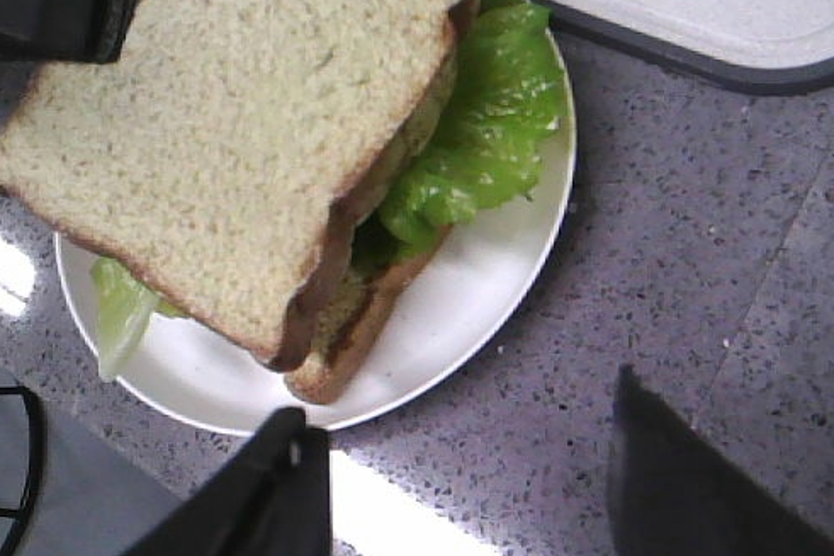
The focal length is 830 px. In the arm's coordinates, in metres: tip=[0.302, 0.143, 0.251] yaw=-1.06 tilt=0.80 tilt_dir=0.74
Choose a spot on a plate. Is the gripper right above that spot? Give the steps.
Plate: at (187, 371)
Where the gripper would land: (581, 533)
Offset right in the image ≈ -0.125 m
Offset up in the image ≈ 0.054 m
Image right, in the arm's axes = (cos(yaw), sin(yaw)) = (cos(-1.06), sin(-1.06)) = (0.489, -0.872)
Image up, in the arm's axes = (-sin(yaw), cos(yaw)) = (0.872, 0.489)
Move = offset right · image right + offset up · image up = -0.125 · (0.489, -0.872) + 0.054 · (0.872, 0.489) = (-0.014, 0.135) m
Target = tip + move = (0.302, 0.143) + (-0.014, 0.135) = (0.288, 0.278) m
Length of the move = √((-0.014)² + 0.135²) = 0.136 m
Lined up (within 0.02 m)? 0.136 ≥ 0.02, so no
